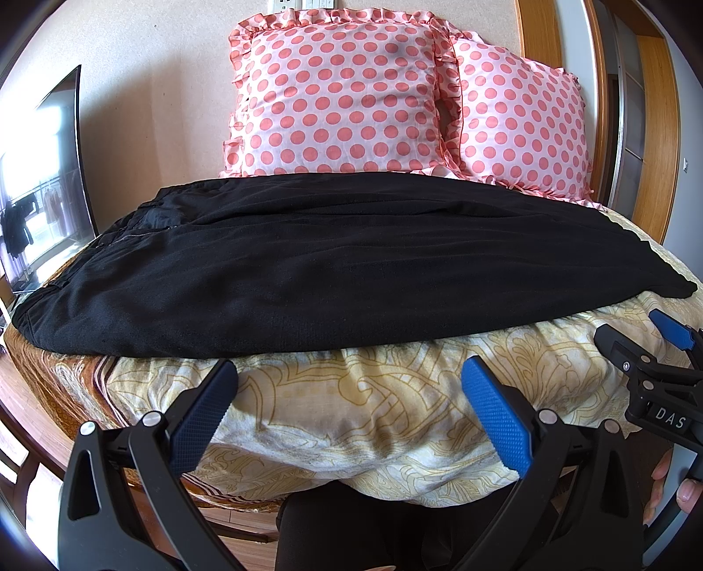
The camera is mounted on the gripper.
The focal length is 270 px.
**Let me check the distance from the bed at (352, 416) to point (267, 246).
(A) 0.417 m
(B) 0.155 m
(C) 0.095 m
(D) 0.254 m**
B

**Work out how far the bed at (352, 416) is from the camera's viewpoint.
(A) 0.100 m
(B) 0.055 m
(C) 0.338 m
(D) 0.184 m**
A

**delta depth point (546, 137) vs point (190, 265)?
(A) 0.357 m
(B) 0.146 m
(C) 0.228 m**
C

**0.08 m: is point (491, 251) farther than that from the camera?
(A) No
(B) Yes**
B

